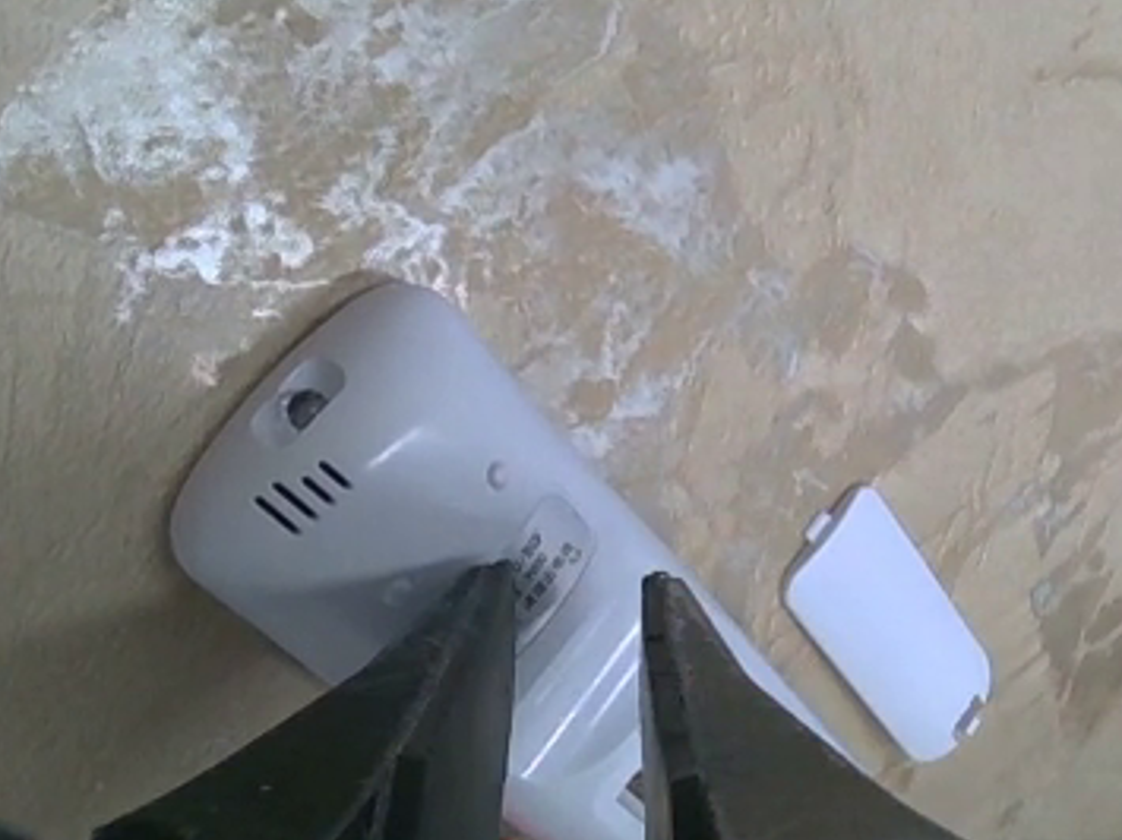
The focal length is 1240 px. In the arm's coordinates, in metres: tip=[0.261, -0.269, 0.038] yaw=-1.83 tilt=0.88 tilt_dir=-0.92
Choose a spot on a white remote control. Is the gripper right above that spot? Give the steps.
White remote control: pixel (368, 481)
Spot straight below the gripper: (526, 578)
Gap right in the image: about -0.022 m
Gap up in the image: about 0.016 m
Image right, in the arm's axes = (cos(yaw), sin(yaw)) = (cos(-1.83), sin(-1.83)) = (-0.256, -0.967)
Image up, in the arm's axes = (-sin(yaw), cos(yaw)) = (0.967, -0.256)
Move = gap right * image right + gap up * image up = -0.022 * (-0.256, -0.967) + 0.016 * (0.967, -0.256) = (0.021, 0.017) m
Target = tip + move = (0.261, -0.269) + (0.021, 0.017) = (0.282, -0.252) m
Distance to move = sqrt(0.021^2 + 0.017^2) = 0.027 m
Lined up (within 0.02 m)? 0.027 >= 0.02, so no
